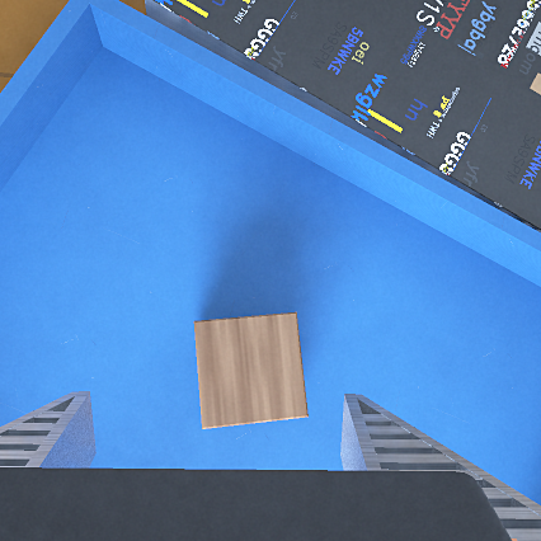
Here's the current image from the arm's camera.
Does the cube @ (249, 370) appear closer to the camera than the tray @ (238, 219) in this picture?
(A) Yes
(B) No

A

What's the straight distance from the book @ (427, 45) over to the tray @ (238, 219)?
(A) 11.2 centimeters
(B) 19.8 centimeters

A

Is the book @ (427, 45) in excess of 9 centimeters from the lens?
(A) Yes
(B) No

A

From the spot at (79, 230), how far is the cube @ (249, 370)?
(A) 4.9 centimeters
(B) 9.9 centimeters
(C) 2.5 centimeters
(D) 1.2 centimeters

B

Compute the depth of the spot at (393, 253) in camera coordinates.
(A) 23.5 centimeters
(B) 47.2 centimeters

A

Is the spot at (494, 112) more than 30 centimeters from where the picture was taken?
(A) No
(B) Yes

A

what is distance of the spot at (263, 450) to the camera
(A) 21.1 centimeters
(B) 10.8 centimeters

A

